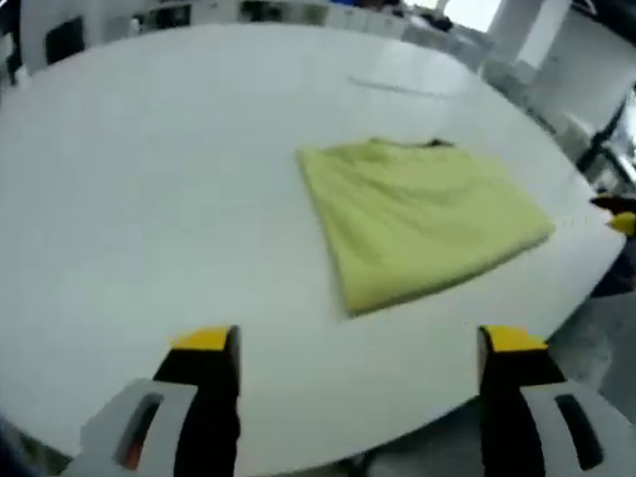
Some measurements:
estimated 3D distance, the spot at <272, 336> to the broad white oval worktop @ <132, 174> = 25 centimeters
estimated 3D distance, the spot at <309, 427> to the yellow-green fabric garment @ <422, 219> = 24 centimeters
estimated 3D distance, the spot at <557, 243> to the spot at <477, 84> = 78 centimeters
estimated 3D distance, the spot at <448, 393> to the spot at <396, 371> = 6 centimeters
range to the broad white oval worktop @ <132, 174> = 27 centimeters
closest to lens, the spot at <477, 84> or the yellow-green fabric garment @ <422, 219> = The yellow-green fabric garment @ <422, 219>
